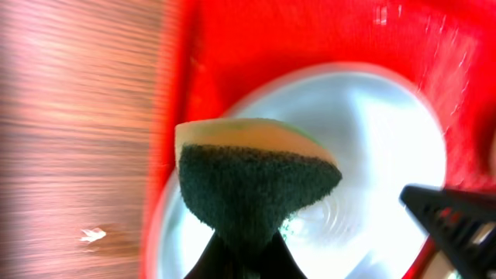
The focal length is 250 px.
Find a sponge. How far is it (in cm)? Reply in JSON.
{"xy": [256, 178], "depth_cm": 6.5}
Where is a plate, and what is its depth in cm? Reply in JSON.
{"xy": [380, 147], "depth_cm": 16.1}
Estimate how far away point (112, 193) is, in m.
0.119
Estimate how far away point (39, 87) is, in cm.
9.7
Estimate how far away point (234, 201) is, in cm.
6.6
